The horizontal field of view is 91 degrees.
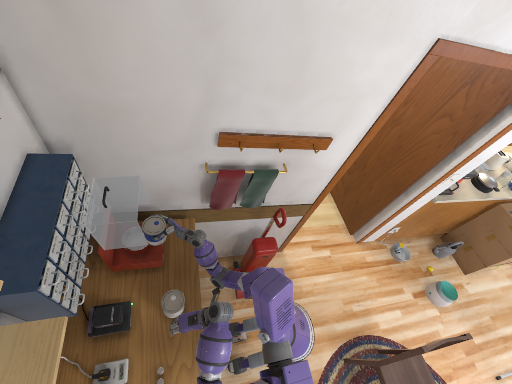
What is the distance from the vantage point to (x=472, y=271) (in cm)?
296.6

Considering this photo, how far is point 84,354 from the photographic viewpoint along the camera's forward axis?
3.642 feet

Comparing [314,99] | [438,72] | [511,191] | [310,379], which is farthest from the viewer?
[511,191]

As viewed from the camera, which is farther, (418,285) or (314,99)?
(418,285)

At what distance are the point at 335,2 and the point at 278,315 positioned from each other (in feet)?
3.434

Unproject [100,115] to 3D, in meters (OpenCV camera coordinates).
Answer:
(-0.598, -0.294, 0.972)

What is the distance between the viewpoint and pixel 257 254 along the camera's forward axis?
6.159ft

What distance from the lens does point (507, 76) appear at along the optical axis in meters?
1.542

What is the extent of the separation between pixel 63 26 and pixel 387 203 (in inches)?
101.20

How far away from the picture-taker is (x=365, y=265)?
279.1cm

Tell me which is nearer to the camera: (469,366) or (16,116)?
(16,116)

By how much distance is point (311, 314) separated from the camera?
92.09 inches

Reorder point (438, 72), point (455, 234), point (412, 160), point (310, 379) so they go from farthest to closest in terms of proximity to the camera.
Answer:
point (455, 234) > point (412, 160) > point (438, 72) > point (310, 379)

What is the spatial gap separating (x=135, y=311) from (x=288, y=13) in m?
1.428

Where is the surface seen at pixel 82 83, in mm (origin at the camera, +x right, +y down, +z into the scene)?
(-592, -370, 861)

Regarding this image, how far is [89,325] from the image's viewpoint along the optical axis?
3.666 feet

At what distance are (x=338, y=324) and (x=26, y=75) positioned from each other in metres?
2.679

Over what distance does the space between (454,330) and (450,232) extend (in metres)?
1.168

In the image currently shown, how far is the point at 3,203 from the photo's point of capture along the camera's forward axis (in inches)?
30.40

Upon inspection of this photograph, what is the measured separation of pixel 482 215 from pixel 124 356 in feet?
11.893

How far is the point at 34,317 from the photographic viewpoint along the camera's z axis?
0.853m

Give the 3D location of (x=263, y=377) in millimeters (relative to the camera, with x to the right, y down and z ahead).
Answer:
(30, 752, 1023)

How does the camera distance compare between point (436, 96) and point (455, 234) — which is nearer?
point (436, 96)
